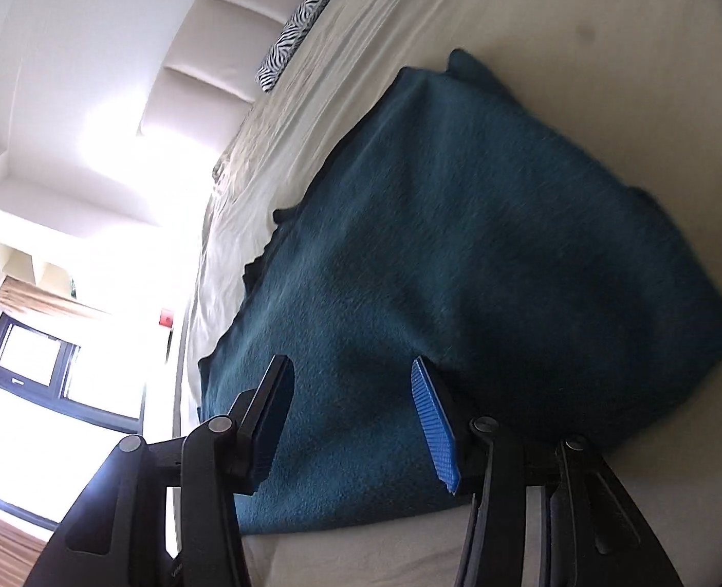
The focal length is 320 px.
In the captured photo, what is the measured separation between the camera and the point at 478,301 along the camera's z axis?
0.401 ft

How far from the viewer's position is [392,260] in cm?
17.4

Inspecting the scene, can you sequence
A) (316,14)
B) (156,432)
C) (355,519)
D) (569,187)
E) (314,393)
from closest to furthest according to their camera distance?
(569,187)
(355,519)
(314,393)
(316,14)
(156,432)

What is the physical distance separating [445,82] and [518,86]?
0.057 metres

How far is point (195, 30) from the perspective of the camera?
1057mm

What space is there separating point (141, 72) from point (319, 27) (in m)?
1.282

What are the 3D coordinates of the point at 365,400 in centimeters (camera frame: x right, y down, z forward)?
(0.2, 5.6, 16.2)

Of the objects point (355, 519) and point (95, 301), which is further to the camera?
point (95, 301)

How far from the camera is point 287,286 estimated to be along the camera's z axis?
0.279m

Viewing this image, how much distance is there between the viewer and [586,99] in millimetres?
96

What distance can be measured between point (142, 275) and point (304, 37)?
1904mm

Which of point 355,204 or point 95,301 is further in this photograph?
point 95,301

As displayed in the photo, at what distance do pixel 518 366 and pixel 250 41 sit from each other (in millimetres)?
1808

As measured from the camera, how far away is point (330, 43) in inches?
22.40

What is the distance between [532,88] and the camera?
4.86 inches

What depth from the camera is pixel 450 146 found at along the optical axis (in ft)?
0.512

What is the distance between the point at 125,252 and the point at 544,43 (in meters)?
2.460

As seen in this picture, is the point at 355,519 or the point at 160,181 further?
the point at 160,181

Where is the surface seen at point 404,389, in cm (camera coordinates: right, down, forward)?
(2.1, 4.6, 14.7)

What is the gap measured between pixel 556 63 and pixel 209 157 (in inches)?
78.65

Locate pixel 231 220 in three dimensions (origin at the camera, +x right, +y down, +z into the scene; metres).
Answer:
(-0.325, -0.182, 0.738)

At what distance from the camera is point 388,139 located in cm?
20.6

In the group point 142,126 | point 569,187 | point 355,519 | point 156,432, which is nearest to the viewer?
point 569,187
